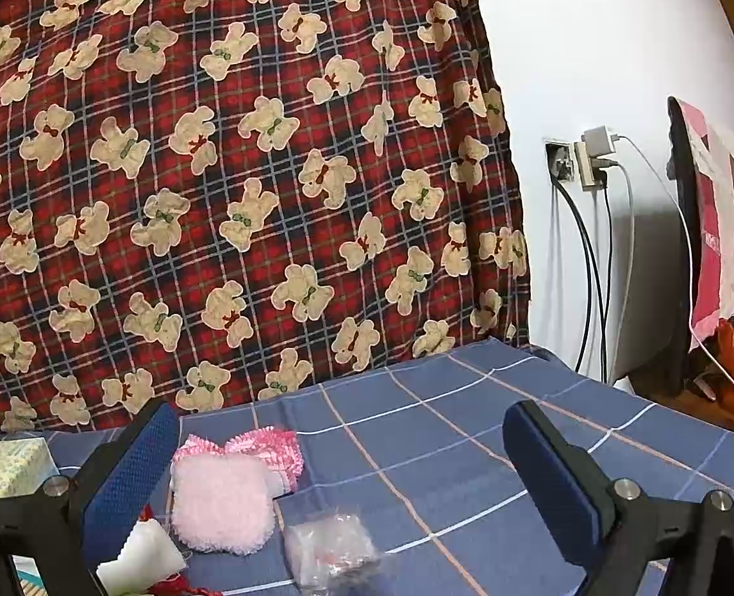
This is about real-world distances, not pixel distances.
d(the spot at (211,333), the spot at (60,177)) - 10 inches.
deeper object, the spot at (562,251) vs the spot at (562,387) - The spot at (562,251).
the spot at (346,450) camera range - 13 inches.
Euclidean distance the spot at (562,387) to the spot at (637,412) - 4 inches.
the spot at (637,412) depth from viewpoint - 12 inches.
